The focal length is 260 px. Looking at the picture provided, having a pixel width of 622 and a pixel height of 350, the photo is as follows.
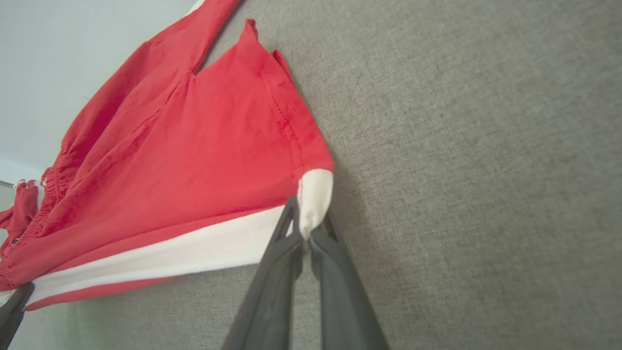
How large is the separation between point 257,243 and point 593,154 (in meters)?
0.130

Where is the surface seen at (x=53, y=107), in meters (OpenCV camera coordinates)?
(-0.718, -0.190, 0.717)

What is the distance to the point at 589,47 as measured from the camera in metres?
0.084

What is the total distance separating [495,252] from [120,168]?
295 mm

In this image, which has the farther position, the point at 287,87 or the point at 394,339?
the point at 287,87

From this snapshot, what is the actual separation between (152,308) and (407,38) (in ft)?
0.743

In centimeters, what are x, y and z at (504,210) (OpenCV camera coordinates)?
(6.5, 1.2, 8.4)

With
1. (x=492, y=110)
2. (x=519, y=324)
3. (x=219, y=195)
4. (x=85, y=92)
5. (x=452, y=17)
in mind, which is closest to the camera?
(x=519, y=324)

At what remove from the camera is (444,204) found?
0.094 meters

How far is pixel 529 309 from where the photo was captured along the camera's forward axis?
73 millimetres

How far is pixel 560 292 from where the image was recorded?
0.071 meters

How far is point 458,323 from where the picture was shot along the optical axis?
8.2 cm

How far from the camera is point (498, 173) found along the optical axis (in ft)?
0.288

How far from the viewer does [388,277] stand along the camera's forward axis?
0.097 meters

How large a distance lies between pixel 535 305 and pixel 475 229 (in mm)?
28

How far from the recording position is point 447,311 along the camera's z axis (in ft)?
0.276

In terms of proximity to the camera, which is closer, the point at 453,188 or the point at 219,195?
the point at 453,188

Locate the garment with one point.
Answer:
(188, 160)
